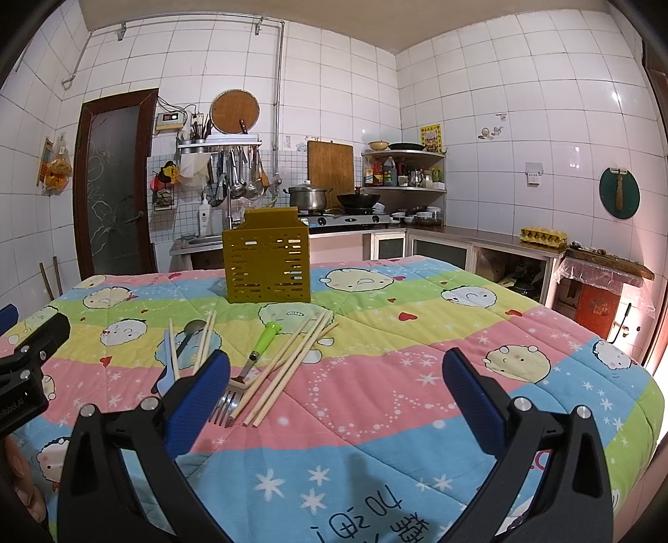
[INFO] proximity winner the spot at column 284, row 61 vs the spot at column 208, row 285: The spot at column 208, row 285
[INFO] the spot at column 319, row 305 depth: 42.5 centimeters
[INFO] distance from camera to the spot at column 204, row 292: 47.6 centimeters
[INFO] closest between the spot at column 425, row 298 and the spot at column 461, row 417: The spot at column 461, row 417
